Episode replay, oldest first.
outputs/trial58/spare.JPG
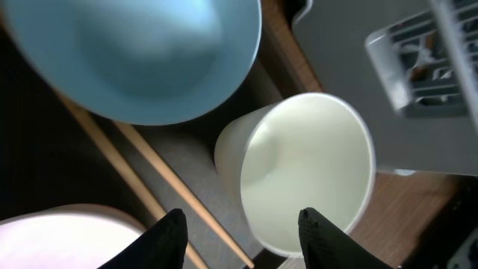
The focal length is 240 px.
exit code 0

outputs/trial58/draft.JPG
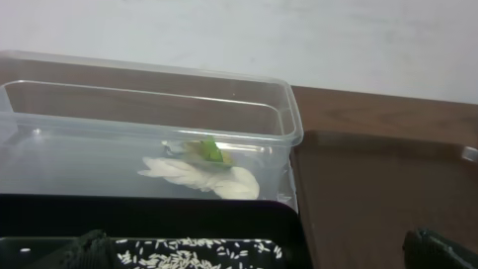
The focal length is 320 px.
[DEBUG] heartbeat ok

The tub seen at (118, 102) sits 382 mm from the camera.
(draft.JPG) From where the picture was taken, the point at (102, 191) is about 307 mm away.
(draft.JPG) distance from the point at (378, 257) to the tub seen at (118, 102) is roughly 323 mm
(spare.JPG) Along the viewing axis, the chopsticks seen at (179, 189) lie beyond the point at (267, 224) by 41 mm.
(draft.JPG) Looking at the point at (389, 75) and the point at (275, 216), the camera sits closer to the point at (275, 216).
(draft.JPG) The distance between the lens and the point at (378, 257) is 289 mm.
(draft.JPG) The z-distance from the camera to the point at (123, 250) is 278 mm.
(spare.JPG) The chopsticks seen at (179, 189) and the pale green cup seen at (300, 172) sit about 86 mm from each other.
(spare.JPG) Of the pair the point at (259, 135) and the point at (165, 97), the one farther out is the point at (259, 135).
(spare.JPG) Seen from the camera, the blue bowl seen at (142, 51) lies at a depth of 160 mm.
